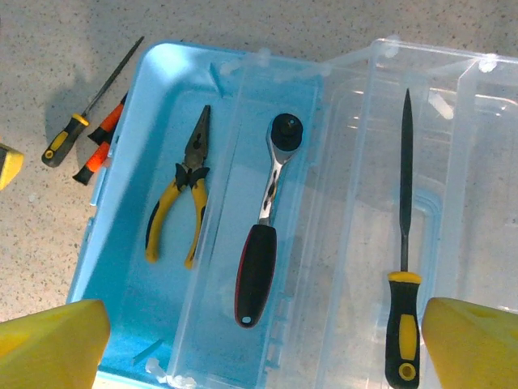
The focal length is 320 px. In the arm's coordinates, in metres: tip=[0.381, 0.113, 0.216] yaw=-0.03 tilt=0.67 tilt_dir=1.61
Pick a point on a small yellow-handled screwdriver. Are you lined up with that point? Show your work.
Small yellow-handled screwdriver: at (60, 146)
Where the gripper would land if lowered straight down: (274, 287)
Error right in the picture ≈ -0.217 m
Error up in the picture ≈ 0.135 m
Picture right, in the arm's axes = (cos(yaw), sin(yaw)) = (cos(-0.03), sin(-0.03)) = (1.000, -0.030)
Picture up, in the arm's axes = (-sin(yaw), cos(yaw)) = (0.030, 1.000)
Move = error right × picture right + error up × picture up = -0.217 × (1.000, -0.030) + 0.135 × (0.030, 1.000) = (-0.213, 0.142) m
New position = tip + move = (0.381, 0.113) + (-0.213, 0.142) = (0.168, 0.255) m
Distance to move = √((-0.213)² + 0.142²) = 0.256 m
Lined up (within 0.02 m)? 0.256 ≥ 0.02, so no
